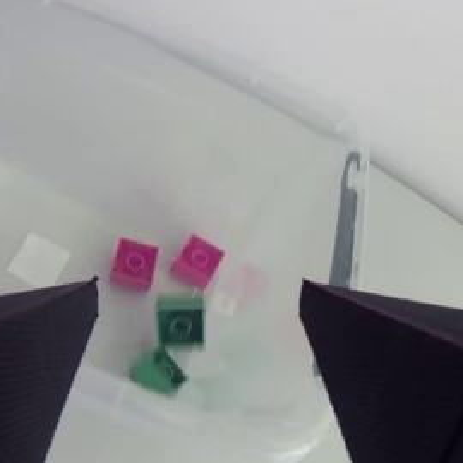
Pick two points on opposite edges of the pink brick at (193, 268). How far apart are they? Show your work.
Real span ≈ 3.6 cm
Opposite edges: (185, 282), (208, 244)
Apparent span = √((208 − 185)² + (282 − 244)²) = 44 px
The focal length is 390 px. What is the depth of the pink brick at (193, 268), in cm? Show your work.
Distance from the camera = focal length × real span ÷ apparent span = 390 × 3.6 ÷ 44 = 31.9 cm
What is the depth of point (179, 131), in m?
0.256
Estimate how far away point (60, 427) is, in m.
0.222
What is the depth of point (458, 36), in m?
0.334
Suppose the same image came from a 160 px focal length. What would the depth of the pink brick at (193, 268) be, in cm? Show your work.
Distance from the camera = focal length × real span ÷ apparent span = 160 × 3.6 ÷ 44 = 13.1 cm
